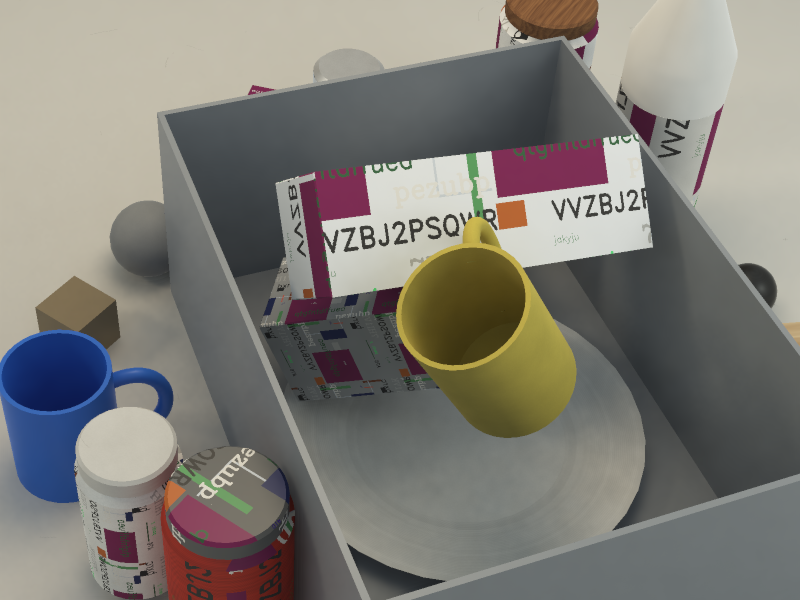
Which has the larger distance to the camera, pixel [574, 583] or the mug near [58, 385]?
the mug near [58, 385]
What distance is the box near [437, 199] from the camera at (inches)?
33.6 inches
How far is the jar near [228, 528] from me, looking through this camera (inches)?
30.0 inches
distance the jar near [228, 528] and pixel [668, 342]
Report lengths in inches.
14.2 inches
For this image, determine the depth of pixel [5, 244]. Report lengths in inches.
42.9 inches
